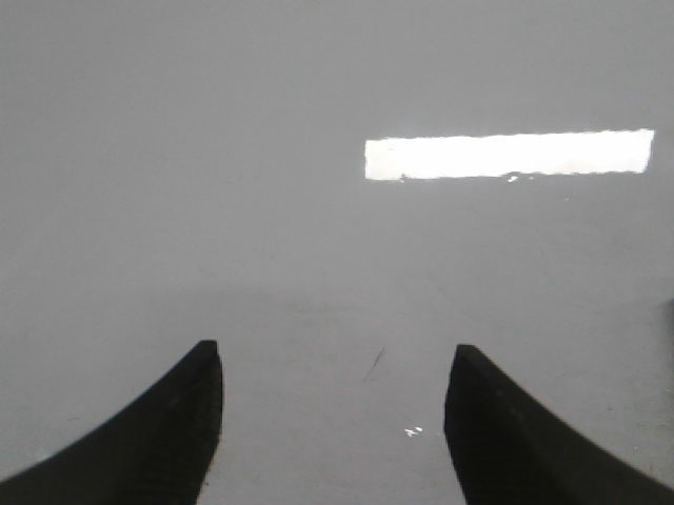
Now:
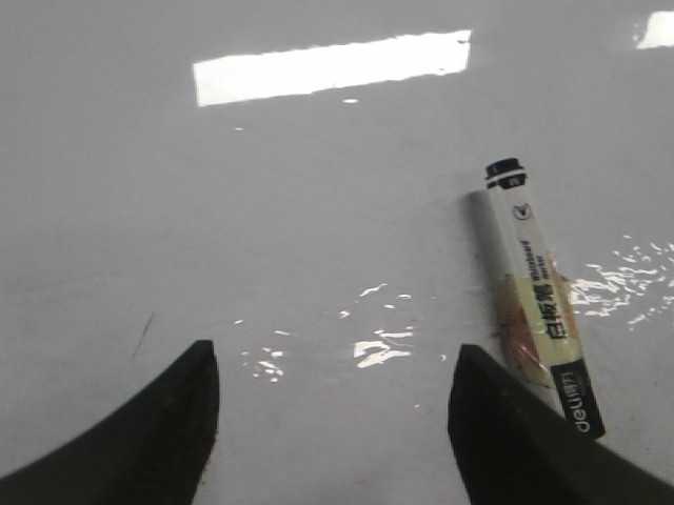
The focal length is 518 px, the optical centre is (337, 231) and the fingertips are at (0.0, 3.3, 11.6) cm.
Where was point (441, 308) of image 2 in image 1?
[640, 404]
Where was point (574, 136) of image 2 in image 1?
out of view
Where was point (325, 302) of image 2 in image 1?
[527, 371]
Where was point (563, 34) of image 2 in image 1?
out of view
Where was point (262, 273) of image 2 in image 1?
[476, 332]
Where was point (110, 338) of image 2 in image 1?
[350, 359]
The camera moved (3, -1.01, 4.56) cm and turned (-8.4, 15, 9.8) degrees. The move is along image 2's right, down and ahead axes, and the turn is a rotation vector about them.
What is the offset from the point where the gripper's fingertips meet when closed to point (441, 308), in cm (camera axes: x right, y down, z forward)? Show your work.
Same point in image 1: (640, 404)
Lens distortion: too large to triangulate
Depth by eye ~ 20.1 cm
Right of the camera = (x - centre x) * depth / focal length = (441 - 337) * 20.1 / 518 = 4.0 cm
Down from the camera = (y - centre y) * depth / focal length = (308 - 231) * 20.1 / 518 = 3.0 cm
Offset = (right, down, depth) - fingertips = (4.0, 3.0, 20.1) - (0.0, 3.3, 11.6) = (4.0, -0.3, 8.5) cm
Is that point where the fingertips would close? no
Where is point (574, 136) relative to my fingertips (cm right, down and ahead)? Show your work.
Same point in image 1: out of view, so can't triangulate
Depth by eye ~ 22.5 cm
Right of the camera = (x - centre x) * depth / focal length = (574 - 337) * 22.5 / 518 = 10.3 cm
Down from the camera = (y - centre y) * depth / focal length = (136 - 231) * 22.5 / 518 = -4.1 cm
Offset = (right, down, depth) - fingertips = (10.3, -4.1, 22.5) - (0.0, 3.3, 11.6) = (10.3, -7.4, 10.9) cm
Is that point where the fingertips would close? no
